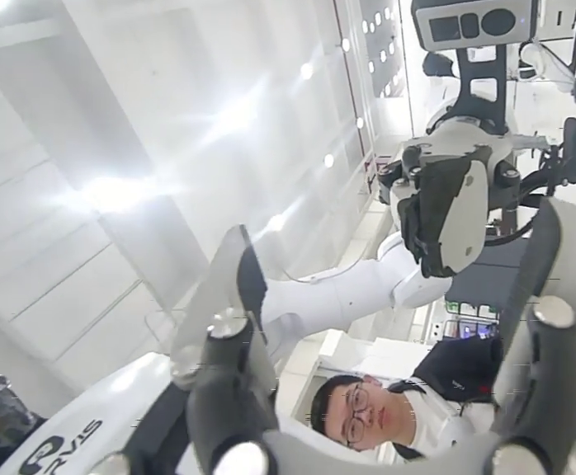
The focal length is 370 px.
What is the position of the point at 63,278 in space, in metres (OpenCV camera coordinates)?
(-1.971, 0.354, 4.197)

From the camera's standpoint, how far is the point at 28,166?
12.947ft

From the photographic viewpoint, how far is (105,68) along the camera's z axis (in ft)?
13.593

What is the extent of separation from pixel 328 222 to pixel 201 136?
250.0 cm

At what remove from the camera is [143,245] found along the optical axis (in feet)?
15.234

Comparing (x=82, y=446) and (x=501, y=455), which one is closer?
(x=501, y=455)

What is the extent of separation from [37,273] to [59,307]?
37.5 cm

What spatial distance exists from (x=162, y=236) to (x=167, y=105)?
1.478 m

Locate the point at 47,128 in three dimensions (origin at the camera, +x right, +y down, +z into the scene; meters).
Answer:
(-2.051, -1.020, 3.992)

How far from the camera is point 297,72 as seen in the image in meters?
5.628

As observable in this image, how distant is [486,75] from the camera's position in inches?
8.74

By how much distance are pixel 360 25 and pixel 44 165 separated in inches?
197.32

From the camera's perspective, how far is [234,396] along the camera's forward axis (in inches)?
3.27

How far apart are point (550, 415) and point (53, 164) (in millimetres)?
4542

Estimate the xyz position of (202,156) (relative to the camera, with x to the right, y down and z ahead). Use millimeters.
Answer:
(-944, -1015, 4867)

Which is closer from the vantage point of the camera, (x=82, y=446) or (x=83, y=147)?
(x=82, y=446)

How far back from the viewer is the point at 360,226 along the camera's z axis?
6555 millimetres

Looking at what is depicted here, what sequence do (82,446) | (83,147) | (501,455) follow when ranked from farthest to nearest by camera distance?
(83,147) > (82,446) > (501,455)

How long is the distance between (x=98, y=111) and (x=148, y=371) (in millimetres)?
4322

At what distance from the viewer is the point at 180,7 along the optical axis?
14.686 ft

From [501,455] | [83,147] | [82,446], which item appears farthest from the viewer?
[83,147]

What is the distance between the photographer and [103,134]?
4262mm
